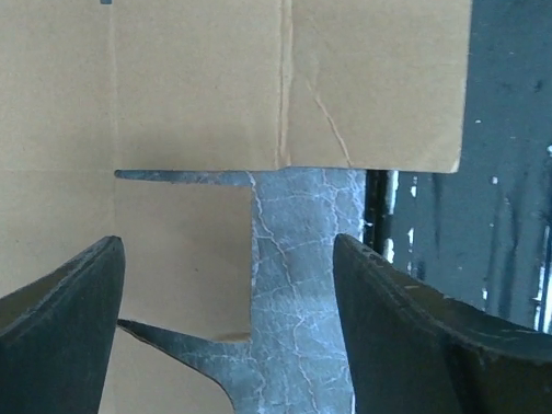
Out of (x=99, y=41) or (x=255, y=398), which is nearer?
(x=99, y=41)

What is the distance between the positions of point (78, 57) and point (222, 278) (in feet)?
0.33

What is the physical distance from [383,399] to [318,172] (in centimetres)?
9.4

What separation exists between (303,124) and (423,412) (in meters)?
0.11

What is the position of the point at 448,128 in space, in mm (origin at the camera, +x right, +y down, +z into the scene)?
(59, -27, 167)

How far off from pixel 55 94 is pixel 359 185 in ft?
0.39

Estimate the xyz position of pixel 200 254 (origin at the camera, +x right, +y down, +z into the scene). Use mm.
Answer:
(-29, 18, 182)

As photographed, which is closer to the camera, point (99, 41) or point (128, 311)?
point (99, 41)

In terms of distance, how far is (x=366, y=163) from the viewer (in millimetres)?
175

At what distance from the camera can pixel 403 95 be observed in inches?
6.70

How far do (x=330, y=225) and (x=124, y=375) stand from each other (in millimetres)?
103

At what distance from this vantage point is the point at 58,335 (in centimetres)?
8.7

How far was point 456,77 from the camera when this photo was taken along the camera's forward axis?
16.6 cm

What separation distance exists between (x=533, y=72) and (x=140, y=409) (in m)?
0.20

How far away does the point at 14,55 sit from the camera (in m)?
0.16

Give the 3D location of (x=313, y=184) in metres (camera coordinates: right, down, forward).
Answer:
(0.014, -0.009, 0.179)

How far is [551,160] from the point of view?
180 millimetres

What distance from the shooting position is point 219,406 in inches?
7.67

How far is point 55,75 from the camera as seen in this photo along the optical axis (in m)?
0.17

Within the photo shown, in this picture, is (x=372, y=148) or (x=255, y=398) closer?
(x=372, y=148)

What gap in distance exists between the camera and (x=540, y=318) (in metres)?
0.19
